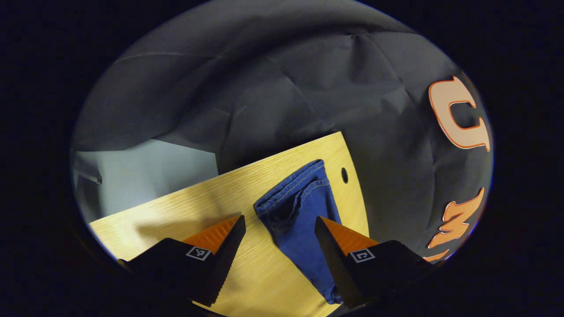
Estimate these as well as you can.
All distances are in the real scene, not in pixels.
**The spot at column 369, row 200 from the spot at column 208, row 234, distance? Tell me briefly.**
I'd say 42 centimeters.

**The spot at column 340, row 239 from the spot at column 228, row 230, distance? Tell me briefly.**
I'd say 9 centimeters.

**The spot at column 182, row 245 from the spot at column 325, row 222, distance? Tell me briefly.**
I'd say 13 centimeters.

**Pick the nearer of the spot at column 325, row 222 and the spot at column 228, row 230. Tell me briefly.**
It's the spot at column 228, row 230.

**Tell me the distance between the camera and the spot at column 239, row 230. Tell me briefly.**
The spot at column 239, row 230 sits about 12 centimeters away.

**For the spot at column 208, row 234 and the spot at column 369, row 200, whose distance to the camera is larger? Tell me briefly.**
the spot at column 369, row 200

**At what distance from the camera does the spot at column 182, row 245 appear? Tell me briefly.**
6 centimeters or so.

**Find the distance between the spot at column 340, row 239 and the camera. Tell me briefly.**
9 centimeters or so.

